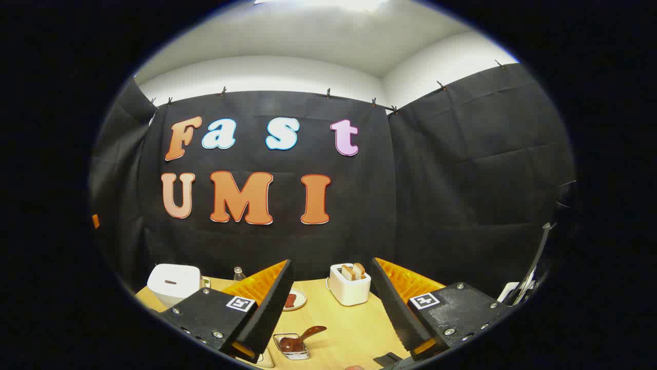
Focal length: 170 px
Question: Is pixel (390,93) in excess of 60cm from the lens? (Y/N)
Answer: Y

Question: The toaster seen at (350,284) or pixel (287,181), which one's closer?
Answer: toaster seen at (350,284)

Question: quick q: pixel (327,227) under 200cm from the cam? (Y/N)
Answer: Y

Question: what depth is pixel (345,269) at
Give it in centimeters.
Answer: 60.2

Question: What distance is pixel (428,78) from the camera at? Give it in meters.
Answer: 1.026

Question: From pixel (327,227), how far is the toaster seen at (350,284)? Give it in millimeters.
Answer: 460

